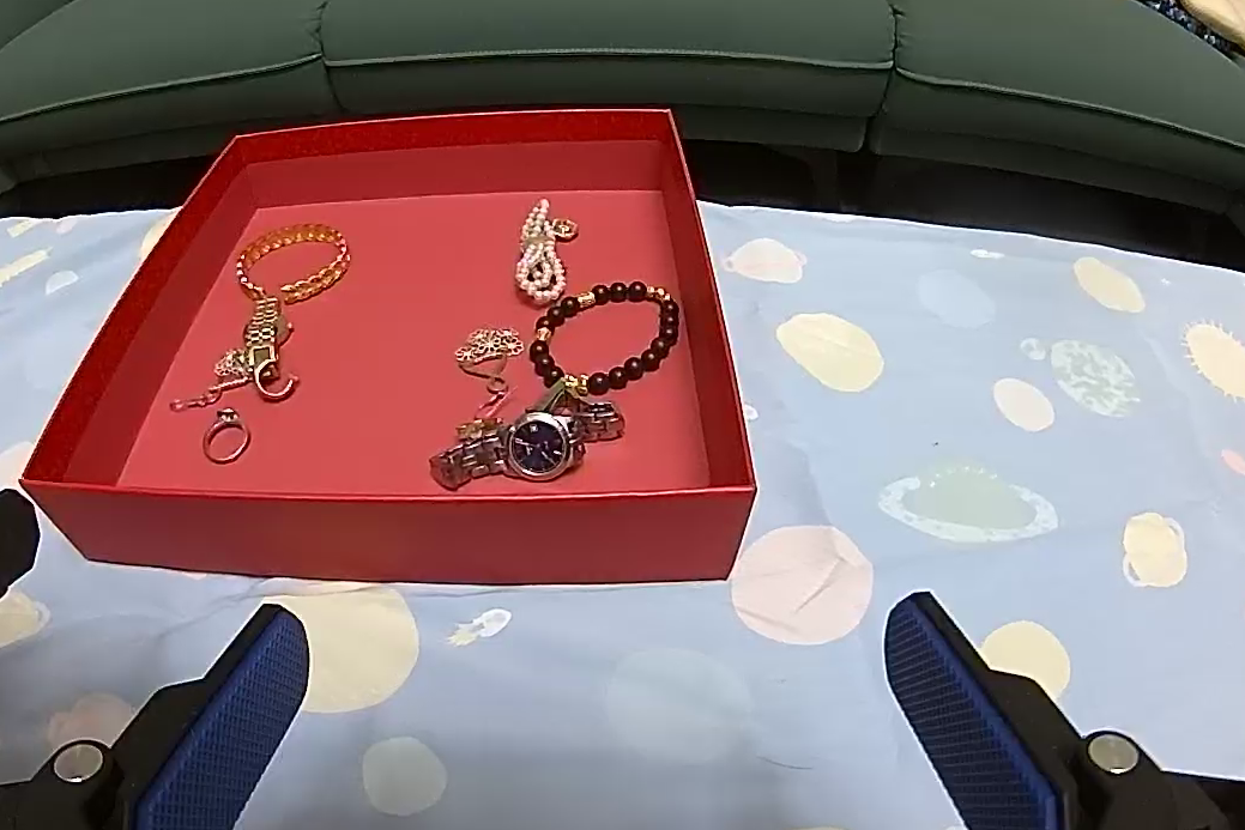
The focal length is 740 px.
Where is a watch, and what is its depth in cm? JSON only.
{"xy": [539, 442], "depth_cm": 25.5}
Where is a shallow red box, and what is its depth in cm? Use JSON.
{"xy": [120, 448], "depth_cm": 25.7}
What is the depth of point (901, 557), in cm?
23.3
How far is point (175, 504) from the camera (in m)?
0.197
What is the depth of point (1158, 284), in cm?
34.3
